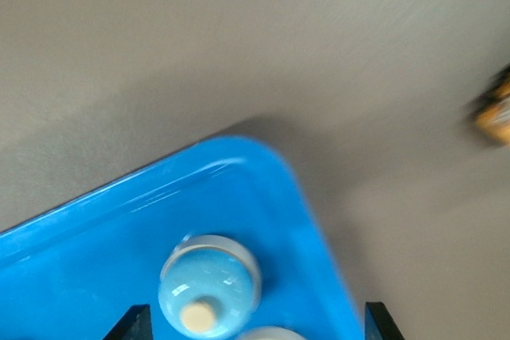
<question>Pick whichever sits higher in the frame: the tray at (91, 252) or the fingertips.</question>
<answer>the tray at (91, 252)</answer>
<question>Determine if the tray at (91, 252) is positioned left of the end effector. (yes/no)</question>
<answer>yes</answer>
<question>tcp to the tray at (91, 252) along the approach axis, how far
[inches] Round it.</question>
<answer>4</answer>
